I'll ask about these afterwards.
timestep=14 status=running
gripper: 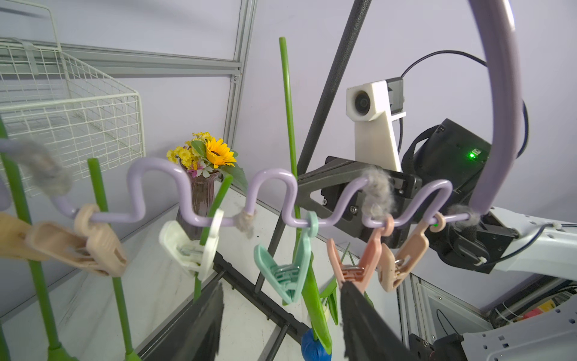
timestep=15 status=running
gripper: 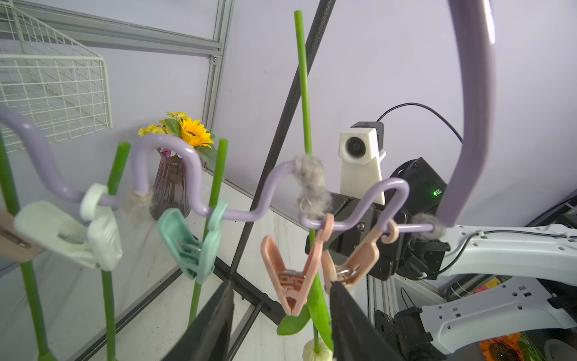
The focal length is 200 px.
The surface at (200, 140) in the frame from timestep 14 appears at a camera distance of 42 cm.
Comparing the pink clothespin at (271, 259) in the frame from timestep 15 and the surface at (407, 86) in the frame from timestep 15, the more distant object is the surface at (407, 86) in the frame from timestep 15.
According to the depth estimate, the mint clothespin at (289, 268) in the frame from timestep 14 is 13 cm from the camera.
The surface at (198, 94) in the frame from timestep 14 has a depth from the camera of 56 cm.
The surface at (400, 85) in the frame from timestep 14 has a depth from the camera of 19 cm.
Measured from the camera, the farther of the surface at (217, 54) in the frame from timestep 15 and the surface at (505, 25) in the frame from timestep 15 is the surface at (217, 54) in the frame from timestep 15.
